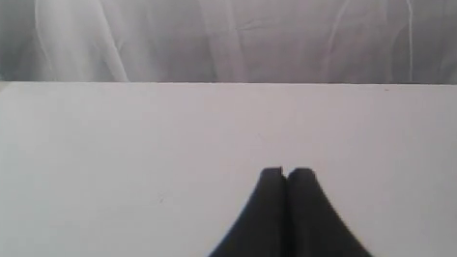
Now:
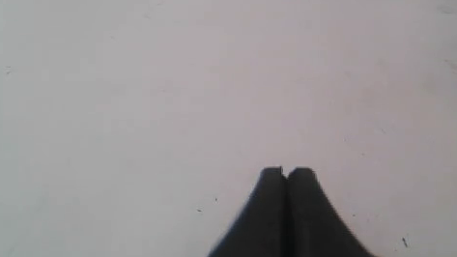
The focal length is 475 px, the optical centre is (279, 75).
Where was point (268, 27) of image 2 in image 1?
[362, 138]
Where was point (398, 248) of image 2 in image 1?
out of view
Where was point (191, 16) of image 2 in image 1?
[294, 130]
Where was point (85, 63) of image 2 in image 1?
[214, 188]
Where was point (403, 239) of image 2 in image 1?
out of view
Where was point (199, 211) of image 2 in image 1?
out of view
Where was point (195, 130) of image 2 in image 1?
out of view
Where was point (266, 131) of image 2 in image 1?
out of view
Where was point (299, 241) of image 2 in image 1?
on the gripper
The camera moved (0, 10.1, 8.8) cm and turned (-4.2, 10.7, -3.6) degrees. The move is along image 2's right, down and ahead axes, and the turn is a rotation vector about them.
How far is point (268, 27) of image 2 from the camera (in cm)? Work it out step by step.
Same point in image 1: (362, 138)
Lens distortion: small
Corrected for the turn = (362, 138) rotated by (4.2, -10.7, 3.6) degrees = (269, 104)
Parallax in y = 104 − 27 = 77 px
Pixels from centre = 104 − 75 = 29 px
Depth = (focal length × move down − pixels from centre × move ahead) / parallax = (475 × 10.1 − 29 × 8.8) / 77 = (4797.5 − 255.2) / 77 = 4542.3 / 77 = 59.0 cm
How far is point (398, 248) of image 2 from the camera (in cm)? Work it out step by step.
Same point in image 1: out of view, so can't triangulate
Depth ≈ 32.1 cm
